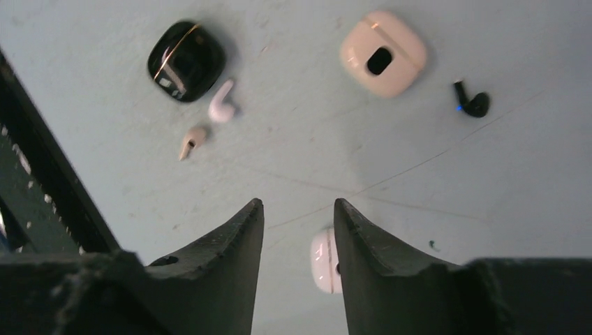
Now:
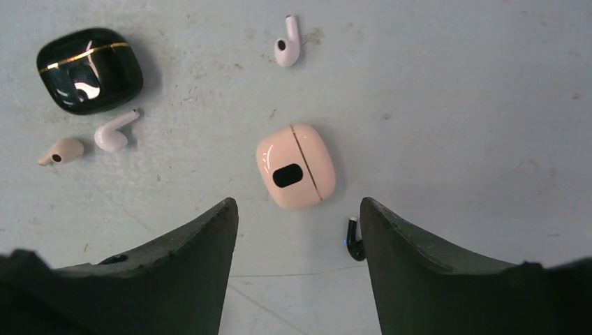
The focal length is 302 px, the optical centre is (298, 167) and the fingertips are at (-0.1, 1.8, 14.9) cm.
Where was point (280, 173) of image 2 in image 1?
[372, 61]
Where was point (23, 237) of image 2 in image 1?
[193, 225]
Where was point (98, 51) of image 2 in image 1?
[181, 44]
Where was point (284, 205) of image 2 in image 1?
[387, 92]
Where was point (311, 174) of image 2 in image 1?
[400, 48]
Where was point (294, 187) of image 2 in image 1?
[390, 68]
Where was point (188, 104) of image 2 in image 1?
[265, 53]
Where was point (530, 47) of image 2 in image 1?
out of view
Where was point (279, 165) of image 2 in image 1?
[367, 56]
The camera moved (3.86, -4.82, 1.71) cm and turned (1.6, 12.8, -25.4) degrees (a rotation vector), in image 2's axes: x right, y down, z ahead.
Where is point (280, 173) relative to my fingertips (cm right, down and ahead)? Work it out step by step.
Same point in image 1: (372, 61)
Lens distortion: small
Without the rotation = (372, 61) rotated by (-1.6, -12.8, 25.4) degrees = (339, 100)
Disparity in y = 100 − 173 = -73 px
Pixels from centre = 100 − 167 = -67 px
Depth = (focal length × move down − pixels from centre × move ahead) ÷ disparity = (302 × (-4.82) − (-67) × 1.71) ÷ (-73) = (-1455.64 − (-114.57)) ÷ (-73) = -1341.07 ÷ (-73) = 18.4 cm
Right of the camera = (x − centre x) × depth ÷ focal length = (280 − 298) × 18.4 ÷ 302 = -1.1 cm
Down from the camera = (y − centre y) × depth ÷ focal length = (173 − 167) × 18.4 ÷ 302 = 0.4 cm
Offset = (right, down, depth) − fingertips = (-1.1, 0.4, 18.4) − (-0.1, 1.8, 14.9) = (-1.0, -1.4, 3.5) cm
Between the fingers? no
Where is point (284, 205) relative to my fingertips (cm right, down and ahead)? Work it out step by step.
Same point in image 1: (387, 92)
Lens distortion: small
Without the rotation = (387, 92) rotated by (-1.6, -12.8, 25.4) degrees = (339, 133)
Disparity in y = 133 − 205 = -72 px
Pixels from centre = 133 − 167 = -34 px
Depth = (focal length × move down − pixels from centre × move ahead) ÷ disparity = (302 × (-4.82) − (-34) × 1.71) ÷ (-72) = (-1455.64 − (-58.14)) ÷ (-72) = -1397.5 ÷ (-72) = 19.4 cm
Right of the camera = (x − centre x) × depth ÷ focal length = (284 − 298) × 19.4 ÷ 302 = -0.9 cm
Down from the camera = (y − centre y) × depth ÷ focal length = (205 − 167) × 19.4 ÷ 302 = 2.4 cm
Offset = (right, down, depth) − fingertips = (-0.9, 2.4, 19.4) − (-0.1, 1.8, 14.9) = (-0.8, 0.6, 4.5) cm
Between the fingers? no
